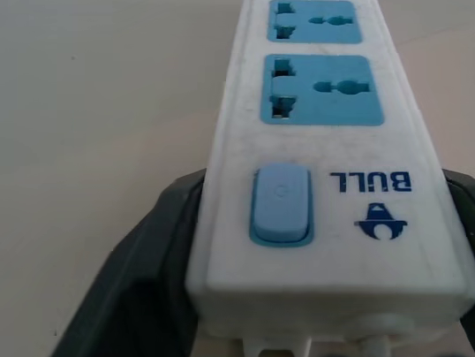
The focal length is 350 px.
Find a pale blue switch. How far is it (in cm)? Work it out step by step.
Location: (282, 203)
Edges: (281, 163), (281, 246)
Size in the image = 246 − 163 = 83 px
Real size ≈ 1.7 cm
Distance = focal length × real size ÷ size in the image = 350 × 1.7 ÷ 83 = 7.2 cm
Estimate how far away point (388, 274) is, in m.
0.062
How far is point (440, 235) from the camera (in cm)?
6.6
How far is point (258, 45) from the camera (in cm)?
11.0
